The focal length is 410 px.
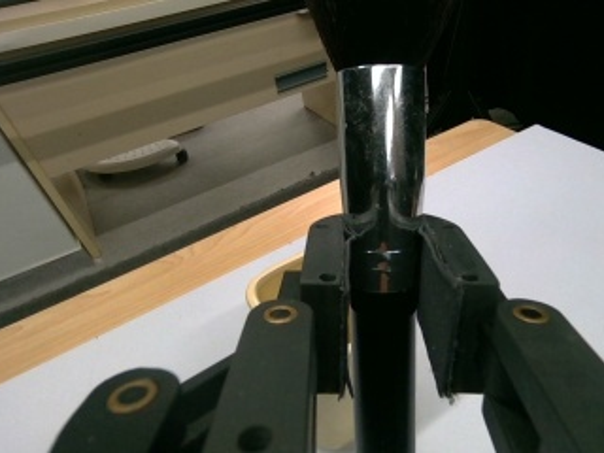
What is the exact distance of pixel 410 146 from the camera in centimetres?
8.6

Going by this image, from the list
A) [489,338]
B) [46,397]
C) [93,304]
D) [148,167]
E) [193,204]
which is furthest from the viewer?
[148,167]

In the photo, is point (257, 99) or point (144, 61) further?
point (257, 99)

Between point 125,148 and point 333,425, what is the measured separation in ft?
4.30

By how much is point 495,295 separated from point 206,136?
2.16 metres

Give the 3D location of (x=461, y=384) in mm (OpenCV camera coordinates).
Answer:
(30, 29, 74)

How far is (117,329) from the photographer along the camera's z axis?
15.47 inches

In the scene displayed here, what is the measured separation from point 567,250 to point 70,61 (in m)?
0.98

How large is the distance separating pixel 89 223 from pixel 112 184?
0.34 m

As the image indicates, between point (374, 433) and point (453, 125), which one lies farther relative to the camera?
point (453, 125)

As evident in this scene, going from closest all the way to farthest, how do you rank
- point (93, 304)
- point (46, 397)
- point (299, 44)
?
point (46, 397) < point (93, 304) < point (299, 44)

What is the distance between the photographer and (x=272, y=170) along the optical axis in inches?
70.22

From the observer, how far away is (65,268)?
4.819 feet

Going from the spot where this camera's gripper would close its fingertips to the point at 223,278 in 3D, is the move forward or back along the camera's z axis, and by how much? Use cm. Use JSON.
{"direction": "forward", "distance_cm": 31.1}

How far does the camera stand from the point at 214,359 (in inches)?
13.79

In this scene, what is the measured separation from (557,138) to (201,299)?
1.603 ft

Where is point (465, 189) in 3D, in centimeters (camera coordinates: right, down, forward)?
(19.3, -4.4, 46.8)

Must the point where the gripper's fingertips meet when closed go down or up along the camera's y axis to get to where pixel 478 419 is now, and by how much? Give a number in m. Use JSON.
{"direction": "down", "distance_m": 0.127}

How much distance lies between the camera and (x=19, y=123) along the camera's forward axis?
3.948 feet

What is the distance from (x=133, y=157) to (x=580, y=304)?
5.840ft

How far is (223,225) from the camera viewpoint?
154.3 centimetres

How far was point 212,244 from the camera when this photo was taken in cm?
49.8

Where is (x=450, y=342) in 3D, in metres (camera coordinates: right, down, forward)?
(0.027, 0.021, 0.072)

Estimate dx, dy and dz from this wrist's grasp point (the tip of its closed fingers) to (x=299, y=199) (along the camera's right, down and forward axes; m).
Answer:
(-0.023, -0.043, 0.429)

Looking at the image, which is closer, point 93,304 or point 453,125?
point 93,304

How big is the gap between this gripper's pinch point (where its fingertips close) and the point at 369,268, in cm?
2.2

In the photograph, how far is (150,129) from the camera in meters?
1.37
